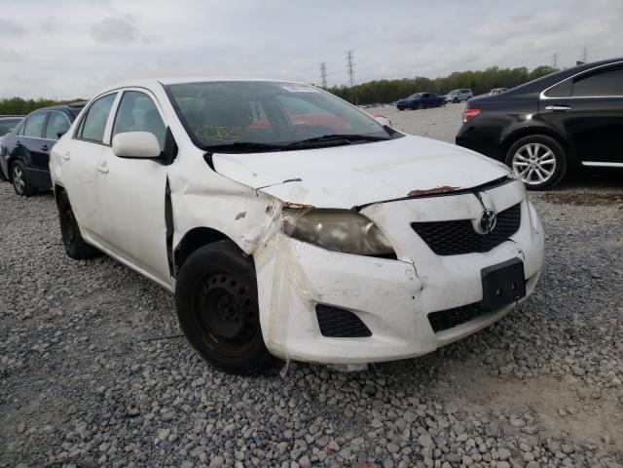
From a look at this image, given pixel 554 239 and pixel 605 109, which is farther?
pixel 605 109

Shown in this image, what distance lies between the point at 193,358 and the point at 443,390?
1.34m

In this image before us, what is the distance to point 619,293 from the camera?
3127 millimetres

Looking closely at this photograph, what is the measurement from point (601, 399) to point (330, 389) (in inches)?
47.6

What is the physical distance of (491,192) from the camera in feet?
7.35

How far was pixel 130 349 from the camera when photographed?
2824 mm

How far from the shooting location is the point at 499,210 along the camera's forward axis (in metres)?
2.24

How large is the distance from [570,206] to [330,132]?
146 inches

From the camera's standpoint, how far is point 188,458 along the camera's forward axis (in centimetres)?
195

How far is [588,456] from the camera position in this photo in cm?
183

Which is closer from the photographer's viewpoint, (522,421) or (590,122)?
(522,421)

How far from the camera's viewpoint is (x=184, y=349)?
9.12 feet

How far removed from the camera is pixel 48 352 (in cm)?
285

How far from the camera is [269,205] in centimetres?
204

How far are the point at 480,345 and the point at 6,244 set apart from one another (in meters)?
5.19

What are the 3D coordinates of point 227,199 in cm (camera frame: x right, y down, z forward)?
(-39, -16, 224)

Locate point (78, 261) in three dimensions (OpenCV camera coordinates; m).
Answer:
(-2.18, 0.26, 4.53)

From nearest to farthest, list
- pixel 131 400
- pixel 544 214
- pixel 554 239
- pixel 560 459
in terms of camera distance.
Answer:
pixel 560 459 < pixel 131 400 < pixel 554 239 < pixel 544 214

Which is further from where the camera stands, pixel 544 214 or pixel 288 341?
pixel 544 214

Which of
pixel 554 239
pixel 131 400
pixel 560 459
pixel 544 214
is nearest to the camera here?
pixel 560 459

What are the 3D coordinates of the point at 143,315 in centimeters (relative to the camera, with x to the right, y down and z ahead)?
(-113, 55, 327)

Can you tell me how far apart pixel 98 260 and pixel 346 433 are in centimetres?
329

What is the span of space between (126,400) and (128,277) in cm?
181
